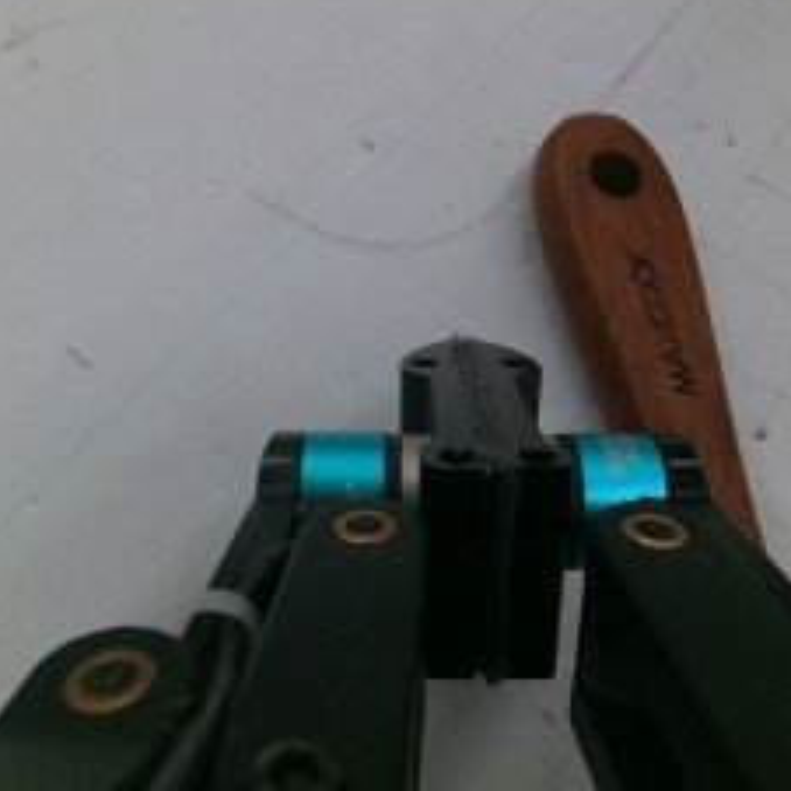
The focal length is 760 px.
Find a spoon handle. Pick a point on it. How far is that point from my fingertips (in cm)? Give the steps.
Where the fingertips would meet: at (453, 420), depth ≈ 11.4 cm
Spoon handle: at (645, 295), depth ≈ 12.0 cm
Ahead = object depth − fingertip depth = 12.0 − 11.4 = 0.6 cm
Right of the fingertips ≈ 3.1 cm
Down from the fingertips ≈ -1.9 cm
Straight-line distance = √(ahead² + right² + down²) = √(0.6² + 3.1² + (-1.9)²) = 3.7 cm
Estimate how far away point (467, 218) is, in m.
0.14
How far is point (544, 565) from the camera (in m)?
0.08
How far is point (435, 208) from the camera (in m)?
0.14
